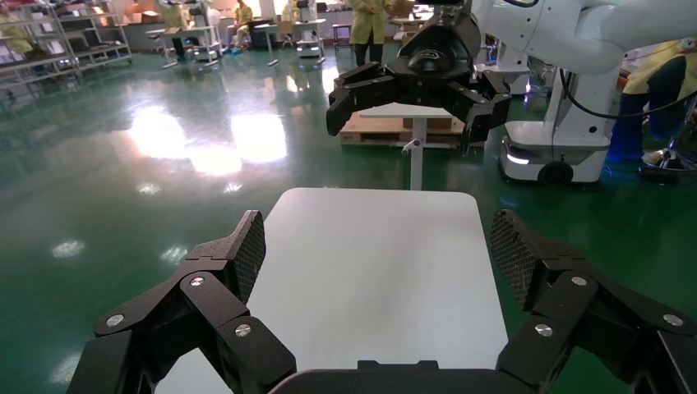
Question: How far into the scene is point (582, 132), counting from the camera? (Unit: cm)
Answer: Roughly 163.1 cm

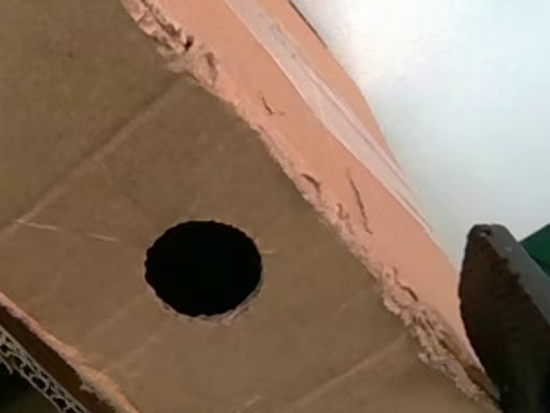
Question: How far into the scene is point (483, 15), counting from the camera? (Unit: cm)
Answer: Roughly 34.0 cm

